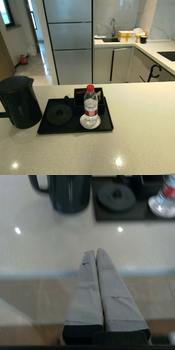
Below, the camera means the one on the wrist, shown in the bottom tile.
The estimated depth of the kettle at x=68, y=193 from the camera is 430 millimetres.
Along the camera's viewing axis, the surface at x=160, y=307 is 1214 millimetres out.
From the camera's viewpoint, the closer of the surface at x=170, y=234 and the surface at x=48, y=249 is the surface at x=48, y=249.
Of the surface at x=6, y=322 and the surface at x=21, y=188, the camera is farther from the surface at x=6, y=322.
Straight-line distance, the surface at x=55, y=212 to the kettle at x=68, y=193: 124 millimetres.
The Euclidean distance from the surface at x=170, y=234 to the surface at x=48, y=249 measures 409 millimetres.
The actual distance between the surface at x=35, y=341 and the surface at x=21, y=188 is close to 1057 millimetres.
